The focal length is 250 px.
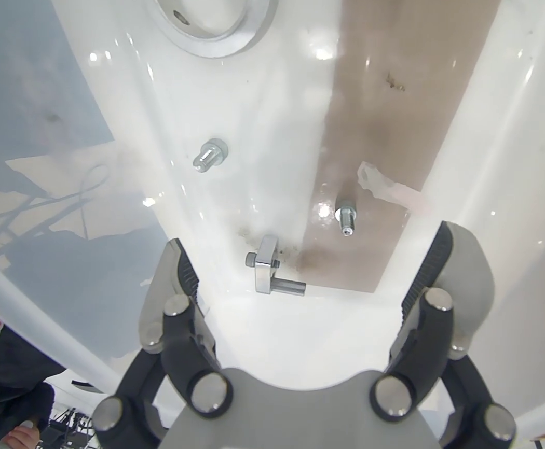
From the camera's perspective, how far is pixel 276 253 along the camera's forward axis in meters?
0.175

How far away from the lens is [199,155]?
124 mm

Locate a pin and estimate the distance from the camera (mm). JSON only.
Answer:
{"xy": [269, 271], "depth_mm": 158}

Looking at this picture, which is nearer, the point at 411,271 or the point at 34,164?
the point at 34,164

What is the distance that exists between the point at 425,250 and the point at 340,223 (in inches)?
2.61

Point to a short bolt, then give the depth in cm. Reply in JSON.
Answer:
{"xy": [210, 155], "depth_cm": 12.7}

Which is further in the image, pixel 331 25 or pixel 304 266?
pixel 304 266

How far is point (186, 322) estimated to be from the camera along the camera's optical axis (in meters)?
0.083

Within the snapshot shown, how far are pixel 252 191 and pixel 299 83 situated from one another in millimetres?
64

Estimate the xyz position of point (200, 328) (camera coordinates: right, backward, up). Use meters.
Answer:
(-0.024, -0.087, -0.036)

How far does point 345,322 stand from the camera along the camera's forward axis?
228 mm

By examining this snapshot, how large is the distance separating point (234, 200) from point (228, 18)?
89mm

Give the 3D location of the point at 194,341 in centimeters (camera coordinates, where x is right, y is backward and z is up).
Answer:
(-2.3, -7.6, -3.6)

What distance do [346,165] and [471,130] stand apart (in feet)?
0.197

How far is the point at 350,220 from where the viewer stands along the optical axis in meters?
0.141

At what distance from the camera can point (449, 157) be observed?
0.117 m

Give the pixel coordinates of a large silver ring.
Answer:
(206, 20)

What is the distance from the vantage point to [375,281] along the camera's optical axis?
0.184m

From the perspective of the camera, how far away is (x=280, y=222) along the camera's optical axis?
6.36 inches

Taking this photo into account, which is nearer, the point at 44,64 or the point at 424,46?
the point at 424,46
